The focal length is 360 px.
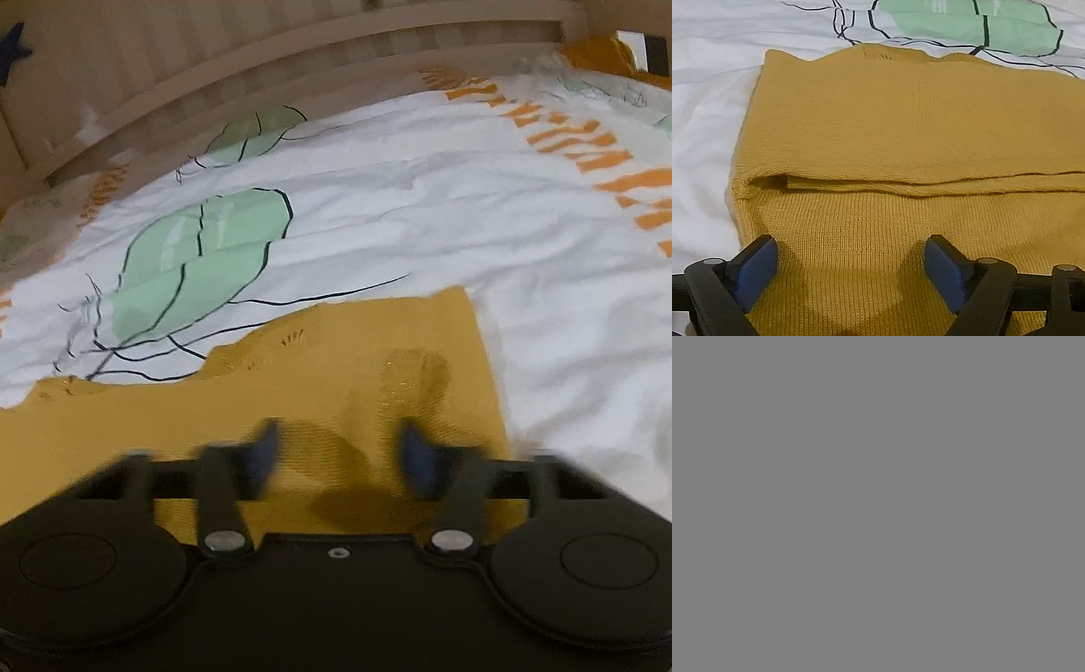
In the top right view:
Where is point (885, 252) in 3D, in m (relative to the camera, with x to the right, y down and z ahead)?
(0.003, 0.033, 0.137)

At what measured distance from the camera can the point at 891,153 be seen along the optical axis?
180 mm

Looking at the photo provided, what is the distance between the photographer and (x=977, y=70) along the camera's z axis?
25.9cm

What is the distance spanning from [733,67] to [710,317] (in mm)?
233

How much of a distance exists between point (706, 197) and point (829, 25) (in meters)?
0.270

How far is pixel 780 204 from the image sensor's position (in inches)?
5.94

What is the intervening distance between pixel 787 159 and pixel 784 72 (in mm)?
97

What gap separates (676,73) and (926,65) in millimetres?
195

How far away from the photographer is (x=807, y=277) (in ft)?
0.413

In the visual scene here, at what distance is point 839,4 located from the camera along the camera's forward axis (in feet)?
1.358

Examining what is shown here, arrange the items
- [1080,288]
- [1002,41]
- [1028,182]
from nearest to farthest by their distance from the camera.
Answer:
[1080,288], [1028,182], [1002,41]

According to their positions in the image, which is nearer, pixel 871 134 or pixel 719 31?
pixel 871 134

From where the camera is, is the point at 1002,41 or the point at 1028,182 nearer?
the point at 1028,182

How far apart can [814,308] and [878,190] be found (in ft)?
0.211

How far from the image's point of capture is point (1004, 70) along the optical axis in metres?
0.263

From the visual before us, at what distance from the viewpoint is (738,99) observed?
22.0 centimetres

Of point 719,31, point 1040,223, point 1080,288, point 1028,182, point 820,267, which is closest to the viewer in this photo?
point 1080,288

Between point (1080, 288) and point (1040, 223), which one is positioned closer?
point (1080, 288)

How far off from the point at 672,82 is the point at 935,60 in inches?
8.09

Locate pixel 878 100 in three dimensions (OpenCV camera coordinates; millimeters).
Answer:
(1, -41, 218)

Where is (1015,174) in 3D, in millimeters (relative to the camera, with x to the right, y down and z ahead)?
(71, 4, 177)

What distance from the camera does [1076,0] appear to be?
519mm

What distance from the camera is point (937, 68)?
25.6 centimetres
